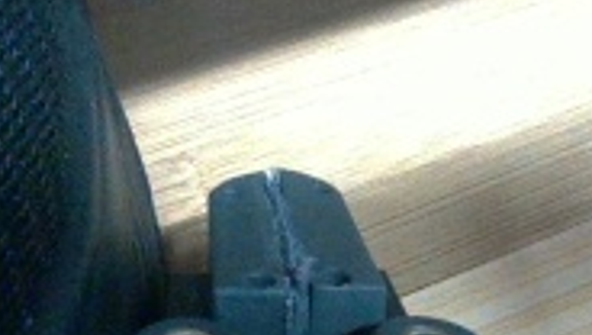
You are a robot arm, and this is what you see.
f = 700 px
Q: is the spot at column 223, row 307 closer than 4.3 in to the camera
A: Yes
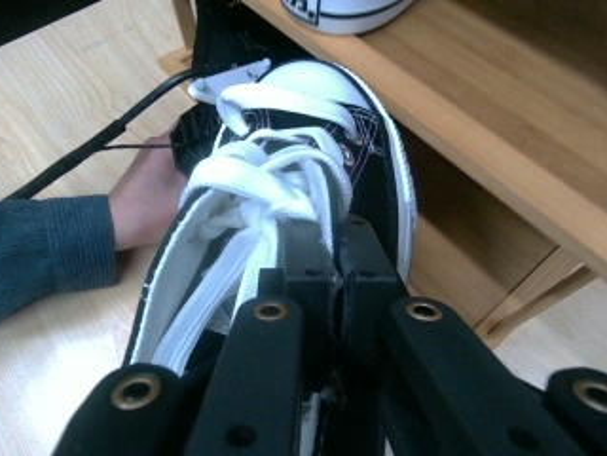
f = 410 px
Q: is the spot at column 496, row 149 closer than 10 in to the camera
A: Yes
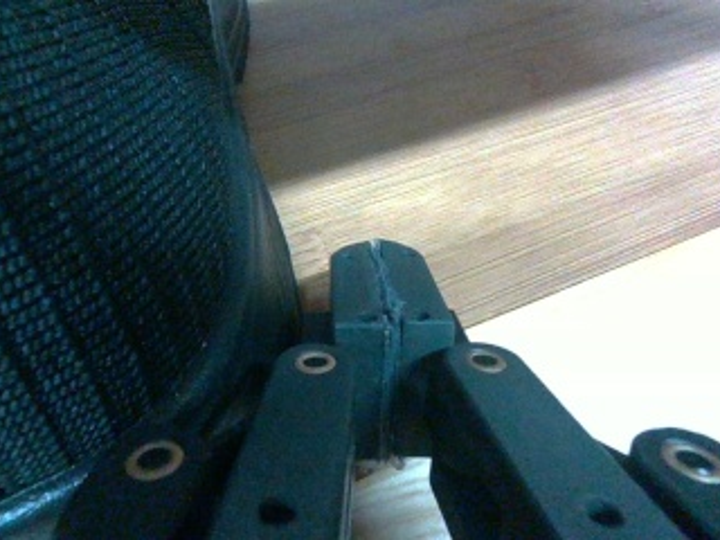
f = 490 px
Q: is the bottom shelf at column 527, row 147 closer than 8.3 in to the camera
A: Yes
